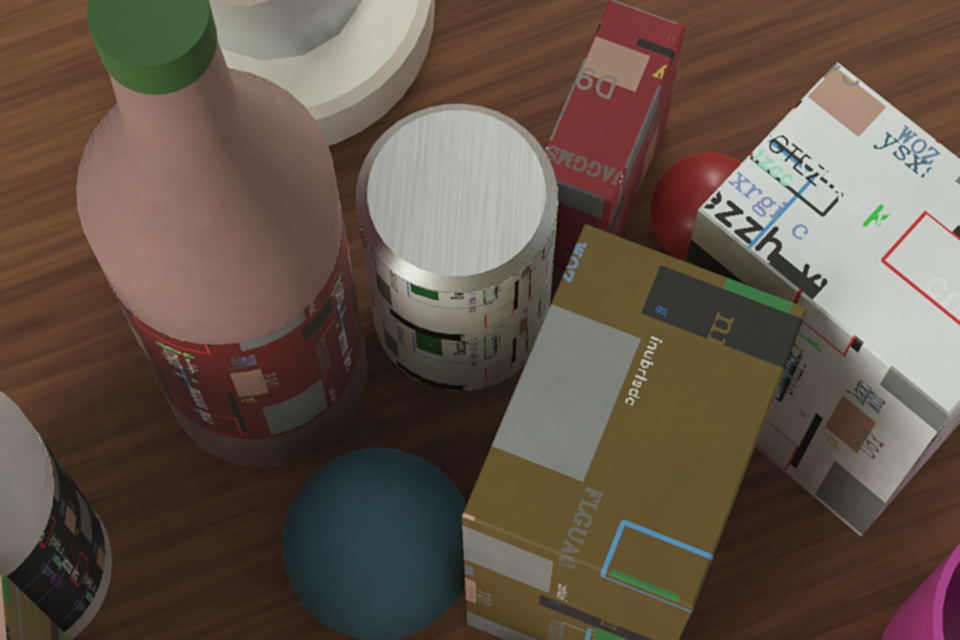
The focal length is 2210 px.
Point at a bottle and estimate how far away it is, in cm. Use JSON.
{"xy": [221, 238], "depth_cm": 61.8}
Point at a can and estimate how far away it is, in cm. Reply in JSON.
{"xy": [458, 244], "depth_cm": 71.1}
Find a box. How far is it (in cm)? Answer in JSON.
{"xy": [612, 122], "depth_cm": 76.5}
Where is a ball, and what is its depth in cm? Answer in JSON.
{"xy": [376, 544], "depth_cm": 73.7}
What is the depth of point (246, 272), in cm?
63.1
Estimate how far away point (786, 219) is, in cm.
67.0
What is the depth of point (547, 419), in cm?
64.1
